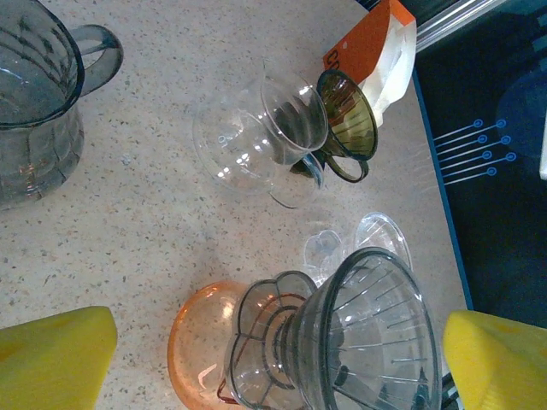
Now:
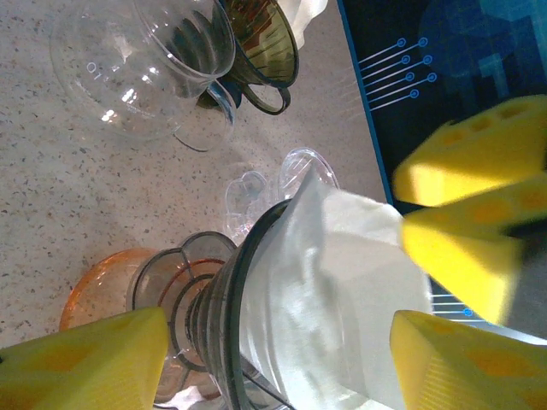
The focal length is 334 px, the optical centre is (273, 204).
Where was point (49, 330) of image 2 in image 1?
[161, 335]
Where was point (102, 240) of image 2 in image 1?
[206, 271]
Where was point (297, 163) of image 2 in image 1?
[371, 226]
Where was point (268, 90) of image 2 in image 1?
[348, 161]
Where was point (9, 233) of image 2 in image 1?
[147, 254]
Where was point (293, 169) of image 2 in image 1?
[367, 231]
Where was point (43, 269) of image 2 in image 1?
[163, 286]
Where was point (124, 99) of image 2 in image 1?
[238, 161]
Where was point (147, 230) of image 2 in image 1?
[239, 268]
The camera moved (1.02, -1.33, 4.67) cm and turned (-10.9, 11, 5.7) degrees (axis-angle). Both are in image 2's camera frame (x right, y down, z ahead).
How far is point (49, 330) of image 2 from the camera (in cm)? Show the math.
Same point in image 1: (161, 335)
Lens distortion: small
Without the rotation = (161, 335) rotated by (10.9, -11, -5.7) degrees = (104, 287)
Parallax in x = 104 - 49 = 55 px
Pixels from centre = 104 - 273 = -169 px
Depth = (focal length × move right - pixels from centre × move ahead) / parallax = (334 × 1.02 - (-169) × 4.67) / 55 = (340.68 - (-789.23)) / 55 = 1129.91 / 55 = 20.5 cm
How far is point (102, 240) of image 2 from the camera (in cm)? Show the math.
Same point in image 1: (206, 271)
Lens distortion: small
Without the rotation = (206, 271) rotated by (10.9, -11, -5.7) degrees = (142, 218)
Parallax in x = 142 - 102 = 40 px
Pixels from centre = 142 - 273 = -131 px
Depth = (focal length × move right - pixels from centre × move ahead) / parallax = (334 × 1.02 - (-131) × 4.67) / 40 = (340.68 - (-611.77)) / 40 = 952.45 / 40 = 23.8 cm
